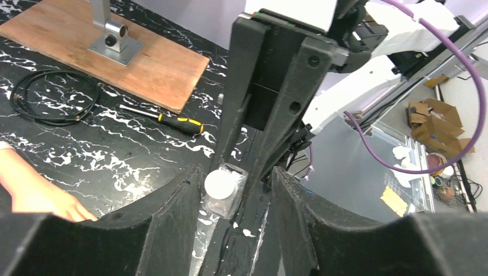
* **the white cap located at (221, 179) span across:** 1.7 centimetres
* **point-to-point distance the screwdriver located at (187, 125)–the white cap located at (221, 179):** 46.0 centimetres
* **deeper object, the wooden board located at (53, 28) vs the white cap located at (221, 179):** The wooden board
